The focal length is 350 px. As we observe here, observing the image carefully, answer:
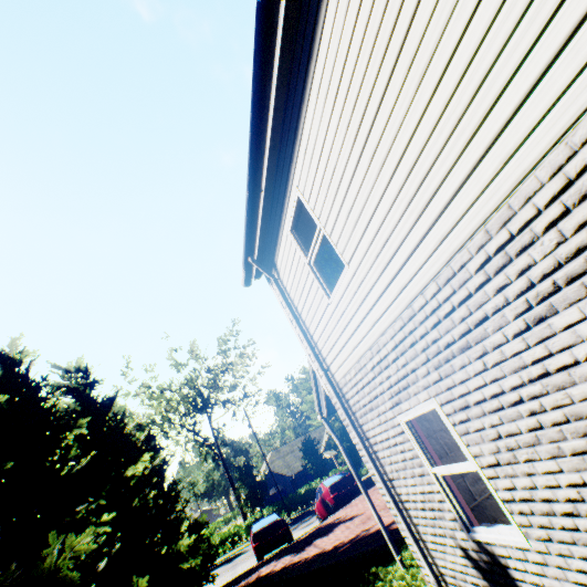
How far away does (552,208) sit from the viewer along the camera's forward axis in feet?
7.69

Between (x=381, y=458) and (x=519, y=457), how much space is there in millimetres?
2887

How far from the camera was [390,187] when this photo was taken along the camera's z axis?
361 centimetres

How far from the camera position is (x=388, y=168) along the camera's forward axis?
356 centimetres

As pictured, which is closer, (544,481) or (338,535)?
(544,481)

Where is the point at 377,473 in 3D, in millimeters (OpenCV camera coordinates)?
(1397, 3016, 5792)

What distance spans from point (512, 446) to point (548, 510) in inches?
22.7

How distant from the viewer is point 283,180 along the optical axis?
227 inches

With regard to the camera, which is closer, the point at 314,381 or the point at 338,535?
the point at 314,381

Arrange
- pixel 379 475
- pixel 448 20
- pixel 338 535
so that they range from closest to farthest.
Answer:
pixel 448 20, pixel 379 475, pixel 338 535

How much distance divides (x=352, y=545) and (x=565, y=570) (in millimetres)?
7568

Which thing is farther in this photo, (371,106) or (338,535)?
(338,535)

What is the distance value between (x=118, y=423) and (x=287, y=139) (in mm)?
12465

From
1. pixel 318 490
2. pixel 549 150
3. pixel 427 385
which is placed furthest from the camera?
pixel 318 490

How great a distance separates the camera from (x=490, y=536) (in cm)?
386

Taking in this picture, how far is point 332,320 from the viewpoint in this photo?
5775 mm

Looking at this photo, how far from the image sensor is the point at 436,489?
456 cm

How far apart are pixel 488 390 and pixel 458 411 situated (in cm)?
58

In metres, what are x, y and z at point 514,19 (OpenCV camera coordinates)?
(1.32, -1.63, 2.23)

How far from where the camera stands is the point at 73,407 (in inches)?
522

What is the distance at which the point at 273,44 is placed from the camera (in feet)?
14.0

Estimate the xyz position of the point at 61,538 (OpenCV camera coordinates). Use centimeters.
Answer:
(-259, 274, 375)

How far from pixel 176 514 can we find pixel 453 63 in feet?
65.9
